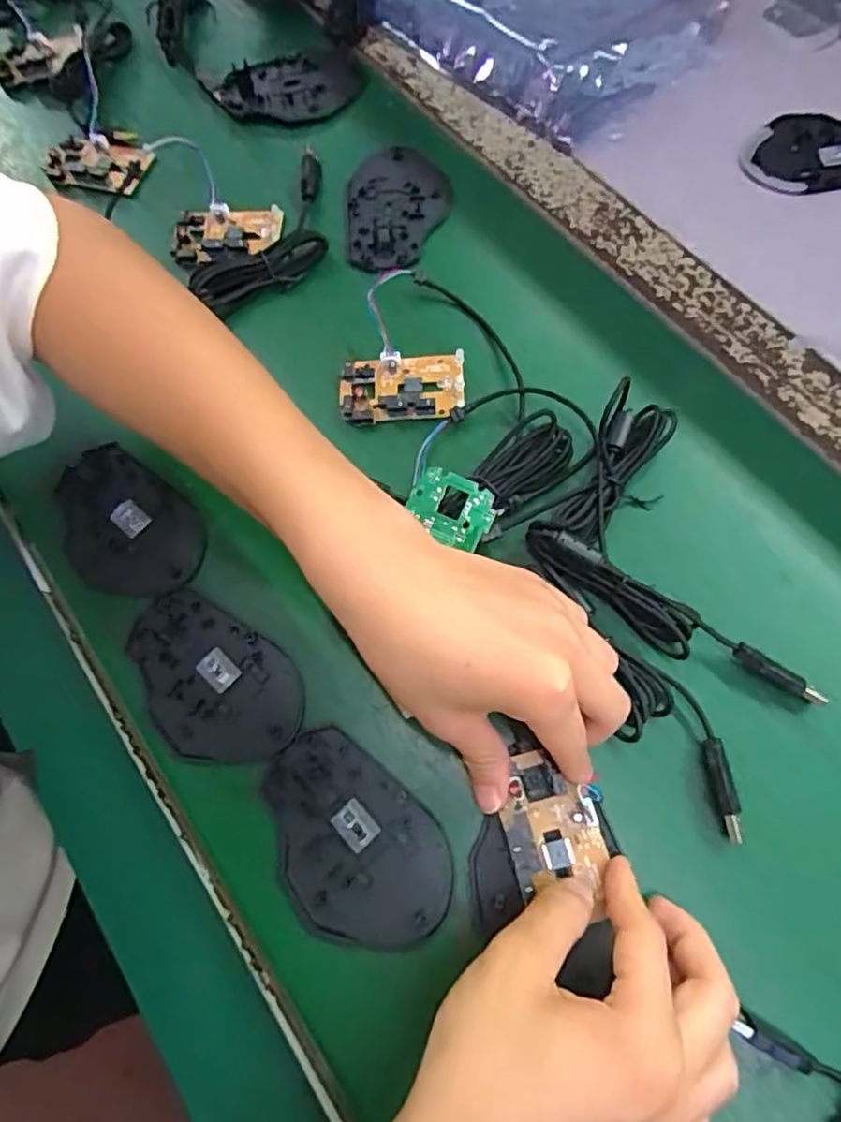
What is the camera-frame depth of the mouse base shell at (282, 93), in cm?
49.8
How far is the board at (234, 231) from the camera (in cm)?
45.0
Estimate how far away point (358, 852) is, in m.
0.31
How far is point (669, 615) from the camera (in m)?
0.32
